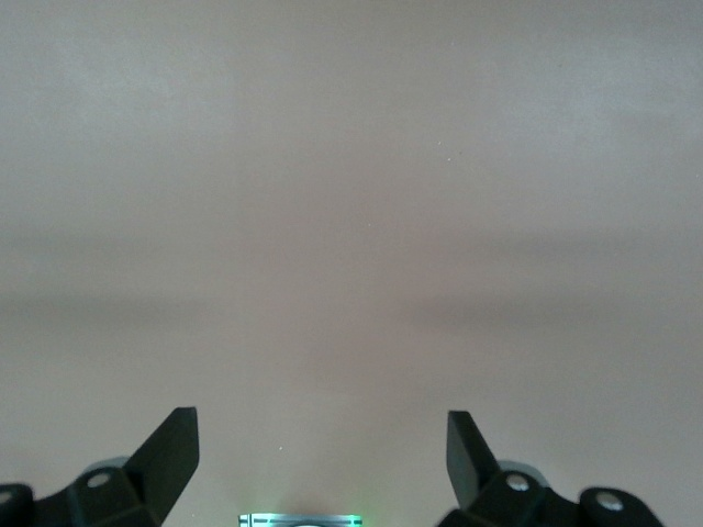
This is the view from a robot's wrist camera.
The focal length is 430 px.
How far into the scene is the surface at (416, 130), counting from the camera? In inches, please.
Depth: 20.3 in.
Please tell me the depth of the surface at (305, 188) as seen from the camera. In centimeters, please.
Around 53.3 cm.
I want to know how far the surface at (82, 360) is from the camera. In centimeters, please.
The depth is 59.3 cm.
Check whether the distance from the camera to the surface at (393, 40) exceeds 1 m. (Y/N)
N.
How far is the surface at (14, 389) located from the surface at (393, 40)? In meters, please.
~0.698 m
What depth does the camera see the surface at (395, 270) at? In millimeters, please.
Roughly 565 mm.
